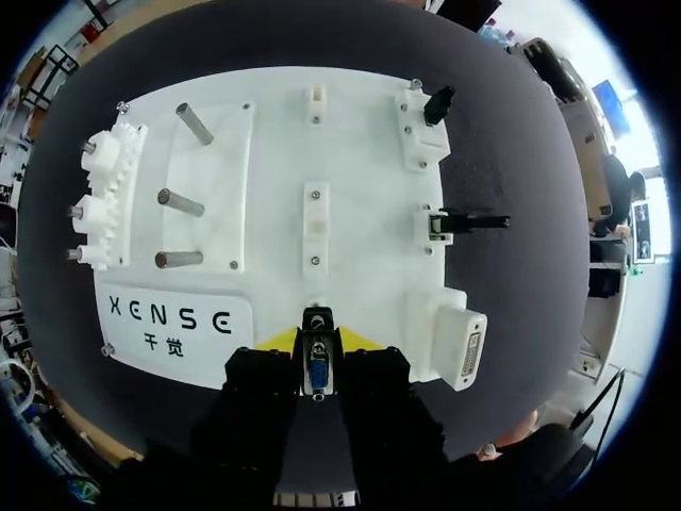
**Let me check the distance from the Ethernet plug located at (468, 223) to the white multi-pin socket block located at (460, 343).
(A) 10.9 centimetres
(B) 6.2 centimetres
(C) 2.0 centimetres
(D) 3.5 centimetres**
B

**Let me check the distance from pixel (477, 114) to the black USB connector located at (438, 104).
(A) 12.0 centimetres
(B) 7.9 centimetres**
A

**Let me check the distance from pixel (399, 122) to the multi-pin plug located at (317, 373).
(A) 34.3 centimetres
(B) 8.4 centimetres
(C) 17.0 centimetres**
C

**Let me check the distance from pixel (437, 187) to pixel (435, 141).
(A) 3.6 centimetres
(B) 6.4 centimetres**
A

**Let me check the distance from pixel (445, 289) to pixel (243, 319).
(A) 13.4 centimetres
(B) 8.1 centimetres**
A

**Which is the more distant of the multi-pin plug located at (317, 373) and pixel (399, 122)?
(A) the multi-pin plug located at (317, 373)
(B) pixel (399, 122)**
B

